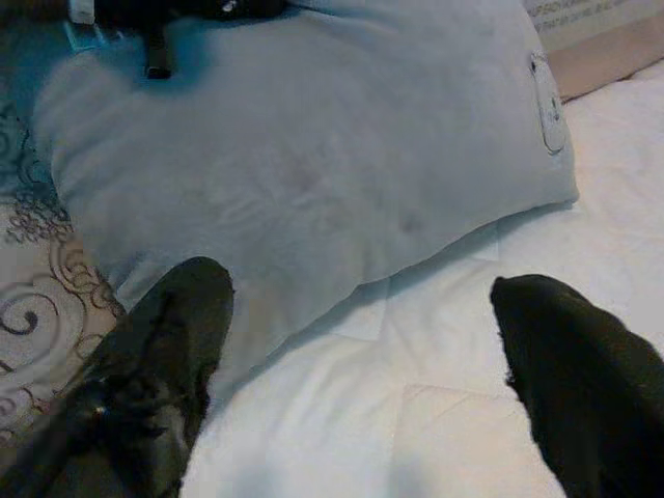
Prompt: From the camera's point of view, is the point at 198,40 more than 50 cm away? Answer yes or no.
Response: No

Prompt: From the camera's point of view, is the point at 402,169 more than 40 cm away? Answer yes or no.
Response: No

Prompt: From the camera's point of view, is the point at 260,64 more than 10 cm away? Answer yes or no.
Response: Yes

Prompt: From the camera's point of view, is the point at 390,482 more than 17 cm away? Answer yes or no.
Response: Yes

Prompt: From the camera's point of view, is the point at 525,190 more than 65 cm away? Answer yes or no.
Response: No

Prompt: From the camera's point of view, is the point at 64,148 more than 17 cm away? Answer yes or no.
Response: Yes

